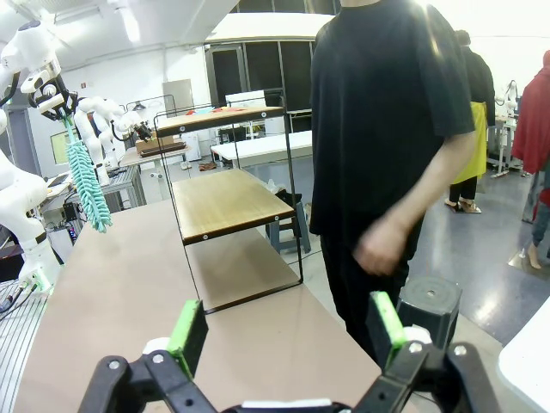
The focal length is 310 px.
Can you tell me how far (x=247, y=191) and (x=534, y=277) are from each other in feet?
6.45

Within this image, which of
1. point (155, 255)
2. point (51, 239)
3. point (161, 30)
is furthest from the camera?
point (161, 30)

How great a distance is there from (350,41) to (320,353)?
0.60 metres

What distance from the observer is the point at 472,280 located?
1.64 meters

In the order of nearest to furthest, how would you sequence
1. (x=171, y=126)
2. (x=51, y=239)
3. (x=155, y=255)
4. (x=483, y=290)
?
(x=171, y=126) → (x=155, y=255) → (x=483, y=290) → (x=51, y=239)

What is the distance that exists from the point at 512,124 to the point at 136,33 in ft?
18.31

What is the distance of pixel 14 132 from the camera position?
4.17 m

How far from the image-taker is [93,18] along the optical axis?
2910mm

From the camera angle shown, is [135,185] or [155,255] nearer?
[155,255]

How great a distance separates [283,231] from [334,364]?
213.0 centimetres

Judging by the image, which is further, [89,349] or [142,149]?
[142,149]

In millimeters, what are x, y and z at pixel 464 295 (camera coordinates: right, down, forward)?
(1111, 466, 1530)

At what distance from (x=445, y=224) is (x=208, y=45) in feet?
19.14

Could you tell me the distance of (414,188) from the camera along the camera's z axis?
1.926 ft

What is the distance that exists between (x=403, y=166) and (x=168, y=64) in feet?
21.09

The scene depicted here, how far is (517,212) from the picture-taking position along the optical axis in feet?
7.49

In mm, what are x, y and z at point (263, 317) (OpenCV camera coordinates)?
(-20, 181, 532)

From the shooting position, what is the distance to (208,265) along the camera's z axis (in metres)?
0.72

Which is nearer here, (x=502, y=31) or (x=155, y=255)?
(x=155, y=255)

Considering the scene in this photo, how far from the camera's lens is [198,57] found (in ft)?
19.30

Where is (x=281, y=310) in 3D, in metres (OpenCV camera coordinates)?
(0.012, 0.172, 0.546)

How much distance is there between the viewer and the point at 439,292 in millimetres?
1112

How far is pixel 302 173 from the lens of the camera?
388.4cm
